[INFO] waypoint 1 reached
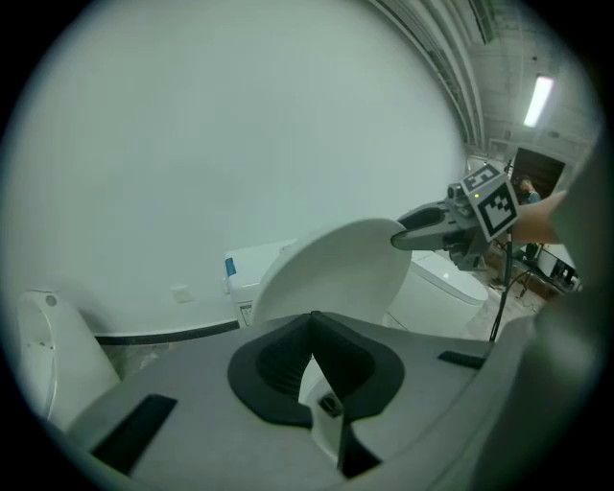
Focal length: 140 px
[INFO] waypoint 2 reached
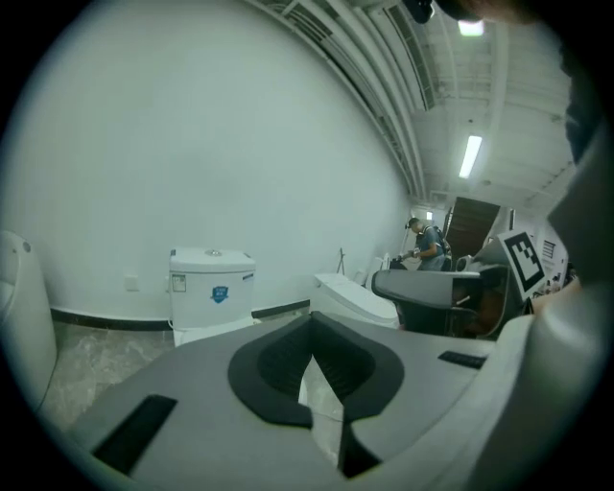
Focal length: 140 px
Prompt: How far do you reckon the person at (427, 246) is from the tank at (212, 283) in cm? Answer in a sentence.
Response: I'd say 276 cm.

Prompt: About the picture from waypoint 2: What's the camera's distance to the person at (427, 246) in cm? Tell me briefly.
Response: Close to 198 cm.

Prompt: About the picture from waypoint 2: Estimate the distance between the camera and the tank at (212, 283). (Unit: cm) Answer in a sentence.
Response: The camera is 46 cm from the tank at (212, 283).

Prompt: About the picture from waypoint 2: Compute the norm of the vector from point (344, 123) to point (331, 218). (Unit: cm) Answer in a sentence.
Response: That's roughly 102 cm.

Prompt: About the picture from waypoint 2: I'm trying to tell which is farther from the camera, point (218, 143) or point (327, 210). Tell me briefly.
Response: Looks like point (327, 210).

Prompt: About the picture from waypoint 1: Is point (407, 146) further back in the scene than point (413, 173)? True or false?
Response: false

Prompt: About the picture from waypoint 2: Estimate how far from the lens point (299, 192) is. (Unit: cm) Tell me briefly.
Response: Close to 112 cm.

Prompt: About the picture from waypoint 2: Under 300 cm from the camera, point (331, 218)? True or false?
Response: true

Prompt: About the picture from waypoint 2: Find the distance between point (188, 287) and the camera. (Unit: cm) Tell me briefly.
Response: Depth: 40 cm.

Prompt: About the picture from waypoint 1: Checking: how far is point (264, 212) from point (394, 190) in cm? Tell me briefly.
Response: 98 cm

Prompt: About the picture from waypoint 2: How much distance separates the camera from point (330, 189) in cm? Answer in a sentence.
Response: The camera is 134 cm from point (330, 189).

